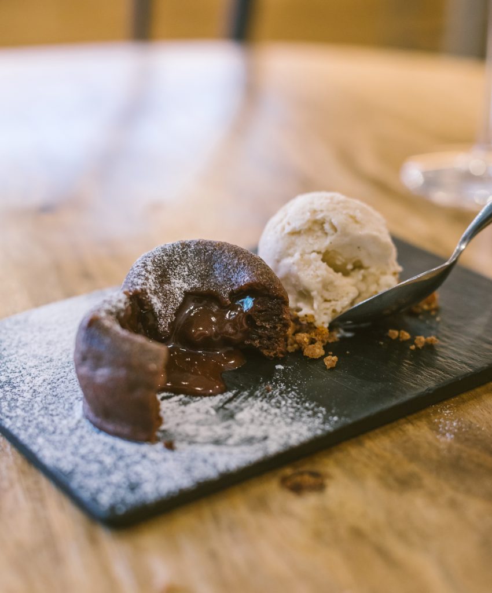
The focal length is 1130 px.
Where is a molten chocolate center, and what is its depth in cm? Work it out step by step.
Location: (205, 344)
Edges: (180, 392), (245, 297)
Size in pixels = sqrt((245 - 180)^2 + (392 - 297)^2) = 115 px
Physical size ≈ 4.1 cm
Depth = focal length * physical size / size in pixels = 1130 * 4.1 / 115 = 40.3 cm
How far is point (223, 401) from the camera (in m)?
0.38
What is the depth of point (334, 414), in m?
0.37
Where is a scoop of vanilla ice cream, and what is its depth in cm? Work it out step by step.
Location: (329, 253)
Edges: (265, 228), (396, 279)
Size in pixels = sqrt((396 - 265)^2 + (279 - 228)^2) = 141 px
Physical size ≈ 5.6 cm
Depth = focal length * physical size / size in pixels = 1130 * 5.6 / 141 = 44.9 cm
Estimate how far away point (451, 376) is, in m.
0.40
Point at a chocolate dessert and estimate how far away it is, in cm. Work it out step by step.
Location: (176, 330)
Edges: (83, 398), (267, 267)
Size in pixels = sqrt((267 - 83)^2 + (398 - 267)^2) = 226 px
Physical size ≈ 8.0 cm
Depth = focal length * physical size / size in pixels = 1130 * 8.0 / 226 = 40.0 cm
